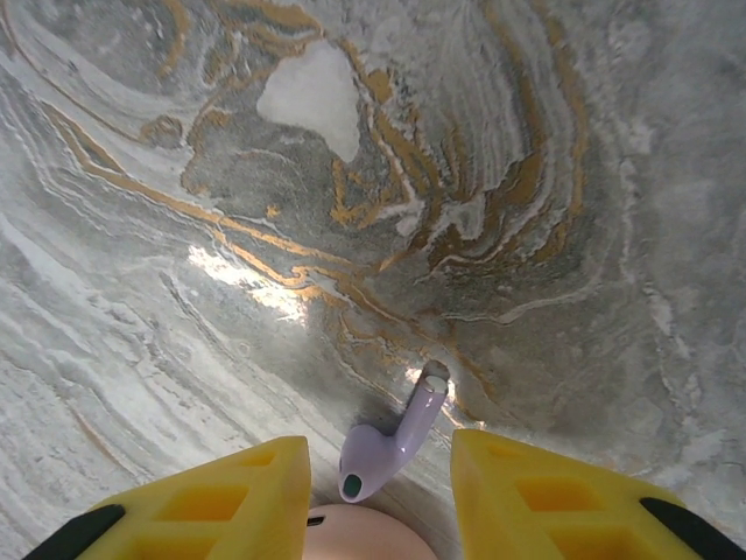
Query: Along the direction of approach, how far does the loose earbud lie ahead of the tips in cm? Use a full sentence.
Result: Along the tool axis, the loose earbud sits beyond the tool tip by 1.1 centimeters.
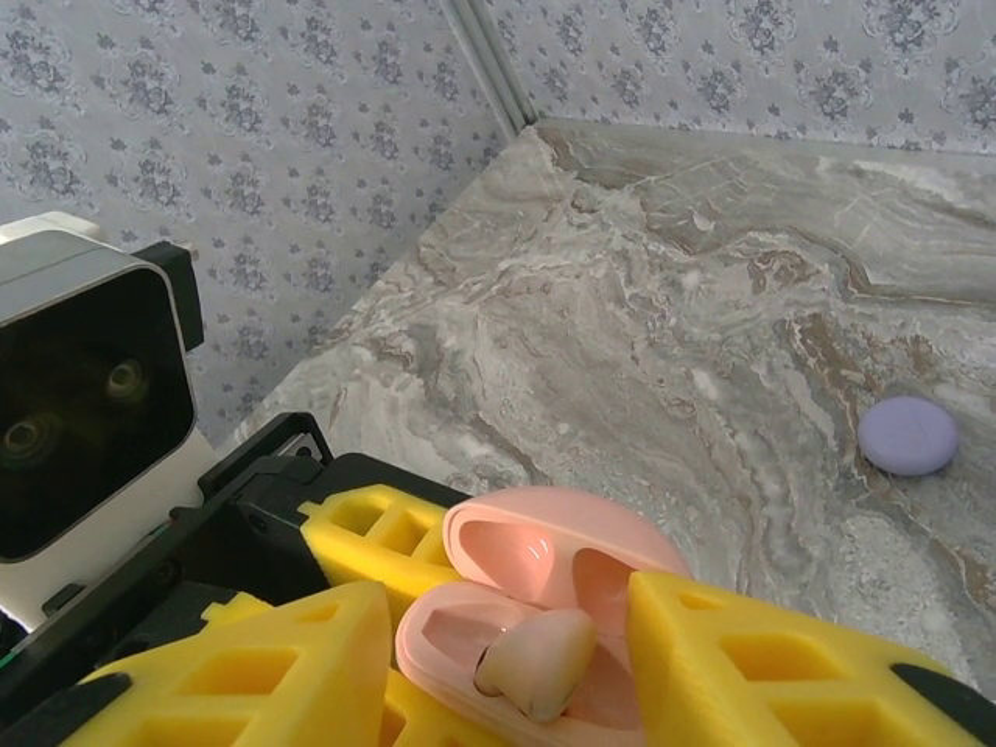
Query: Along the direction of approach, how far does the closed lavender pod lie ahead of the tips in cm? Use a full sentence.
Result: Along the tool axis, the closed lavender pod sits beyond the tool tip by 23.2 centimeters.
